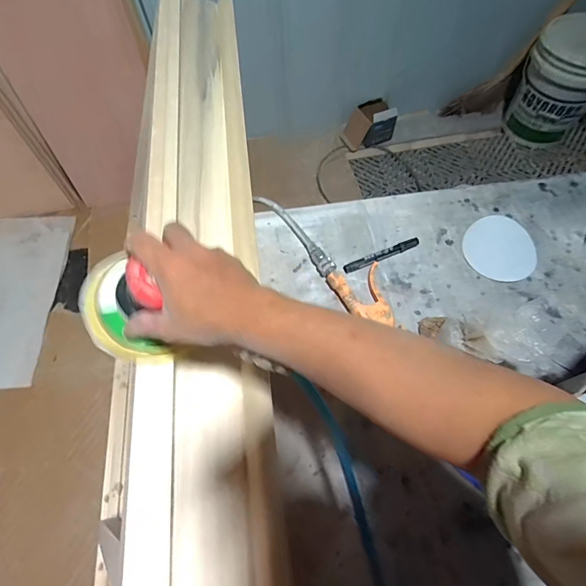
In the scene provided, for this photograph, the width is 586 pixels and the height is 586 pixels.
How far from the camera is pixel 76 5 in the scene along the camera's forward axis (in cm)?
105.1

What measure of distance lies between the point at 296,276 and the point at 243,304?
0.32 meters

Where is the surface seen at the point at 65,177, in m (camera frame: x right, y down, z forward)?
(-0.856, -0.434, 1.403)

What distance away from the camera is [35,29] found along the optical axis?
1085mm

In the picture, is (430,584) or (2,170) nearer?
(430,584)

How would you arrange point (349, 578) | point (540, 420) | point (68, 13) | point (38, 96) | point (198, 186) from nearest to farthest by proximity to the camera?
point (540, 420) → point (349, 578) → point (198, 186) → point (68, 13) → point (38, 96)

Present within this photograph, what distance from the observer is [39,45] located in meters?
1.11

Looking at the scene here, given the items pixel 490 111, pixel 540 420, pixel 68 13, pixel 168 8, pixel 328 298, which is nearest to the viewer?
pixel 540 420

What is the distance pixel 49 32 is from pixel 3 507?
1366mm

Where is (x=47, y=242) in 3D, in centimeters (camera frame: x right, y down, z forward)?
(-96.9, -20.1, 147.1)

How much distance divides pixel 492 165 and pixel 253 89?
1.13 m

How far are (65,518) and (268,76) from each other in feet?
5.41

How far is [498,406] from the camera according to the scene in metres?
0.23

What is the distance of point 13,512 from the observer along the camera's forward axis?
1033 millimetres

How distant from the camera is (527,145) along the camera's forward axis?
1756 millimetres

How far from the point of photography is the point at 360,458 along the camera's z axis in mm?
474

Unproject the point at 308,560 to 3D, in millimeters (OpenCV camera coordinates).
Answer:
(18, 315, 439)

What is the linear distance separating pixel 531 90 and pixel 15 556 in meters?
2.46

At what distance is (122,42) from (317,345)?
126.5 centimetres

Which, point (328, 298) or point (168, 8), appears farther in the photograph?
point (168, 8)

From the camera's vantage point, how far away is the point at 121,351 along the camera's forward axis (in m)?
0.34

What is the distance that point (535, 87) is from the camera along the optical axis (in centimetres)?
157.3

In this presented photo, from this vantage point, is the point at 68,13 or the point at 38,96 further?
the point at 38,96
